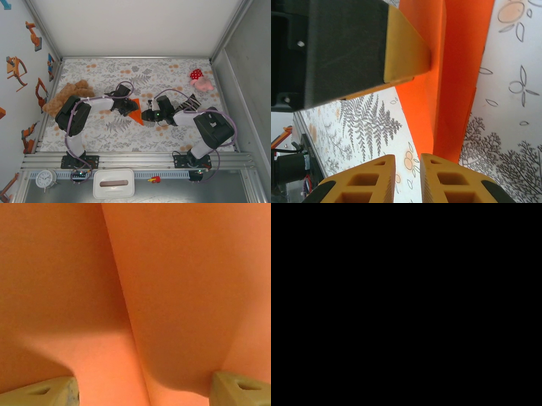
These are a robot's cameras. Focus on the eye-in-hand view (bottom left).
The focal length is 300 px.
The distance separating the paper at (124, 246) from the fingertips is 0.047 metres.
